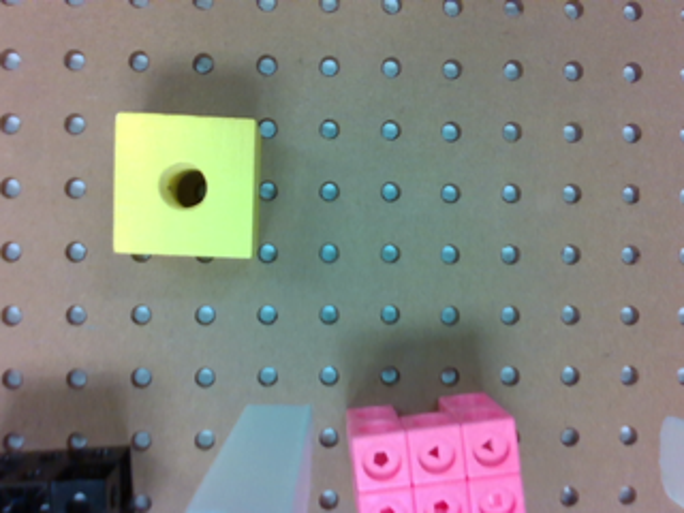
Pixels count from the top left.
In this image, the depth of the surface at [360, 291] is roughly 27 centimeters.
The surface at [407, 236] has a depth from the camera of 27 centimeters.
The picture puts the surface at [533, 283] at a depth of 28 centimeters.
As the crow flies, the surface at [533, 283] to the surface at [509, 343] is 3 centimeters.
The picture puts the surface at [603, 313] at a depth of 28 centimeters.
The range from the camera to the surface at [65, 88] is 26 centimeters.
